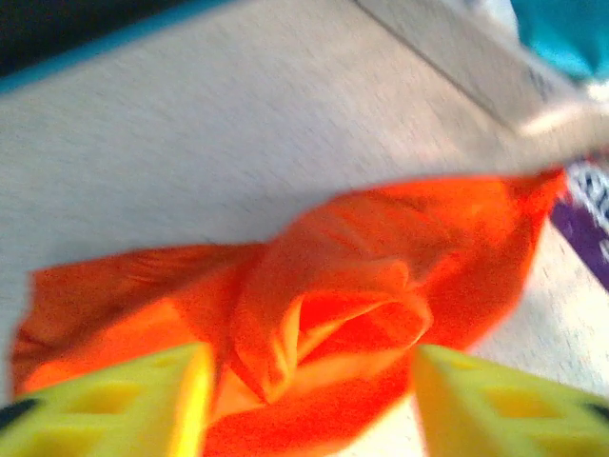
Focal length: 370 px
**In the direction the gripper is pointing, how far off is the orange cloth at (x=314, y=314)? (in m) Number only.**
0.16

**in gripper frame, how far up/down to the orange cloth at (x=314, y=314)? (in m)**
down: 0.12

